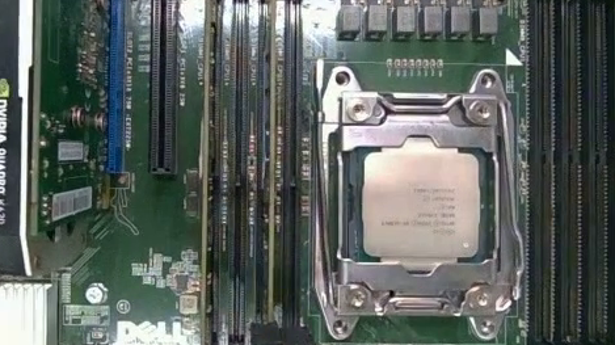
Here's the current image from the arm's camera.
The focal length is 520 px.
The real-world width of the processor socket is close to 4 centimeters.
Of the two, the processor socket and the black card, the one nearest the camera is the black card.
